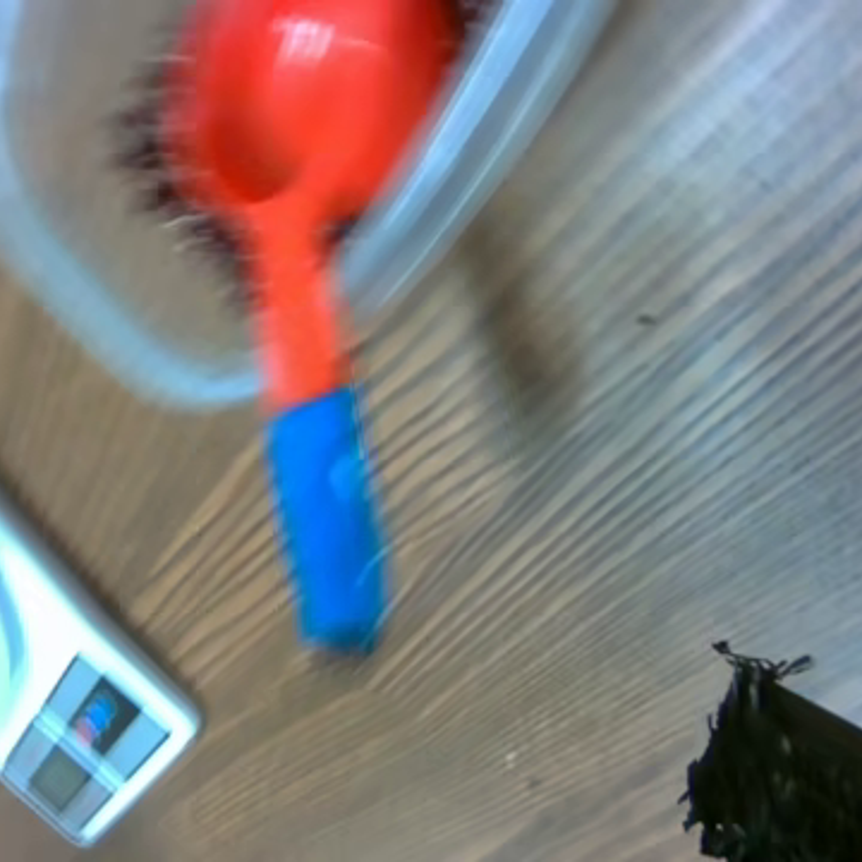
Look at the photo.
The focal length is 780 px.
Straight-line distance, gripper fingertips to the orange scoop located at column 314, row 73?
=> Approx. 12.5 cm.
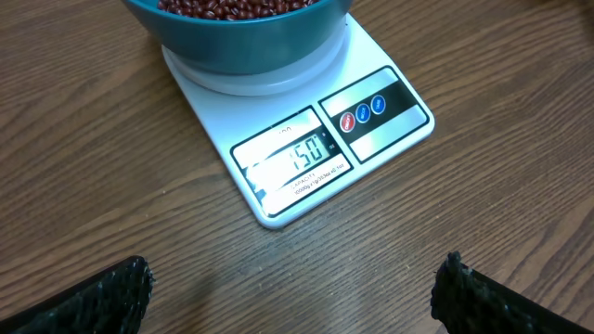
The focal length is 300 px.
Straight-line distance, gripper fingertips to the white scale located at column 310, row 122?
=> Approx. 13.8 cm.
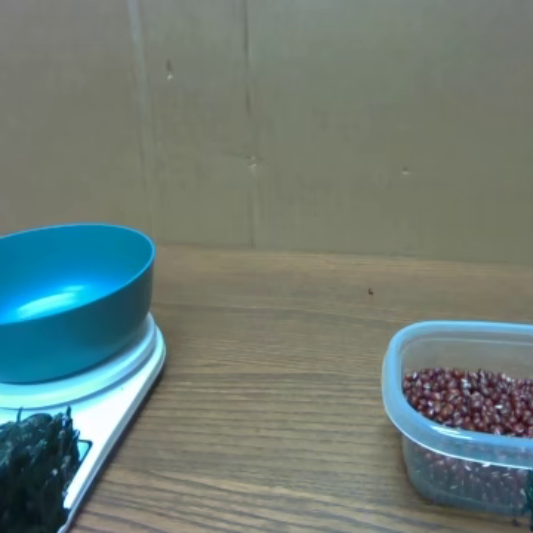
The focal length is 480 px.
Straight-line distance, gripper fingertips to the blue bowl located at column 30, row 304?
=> Approx. 40.4 cm.
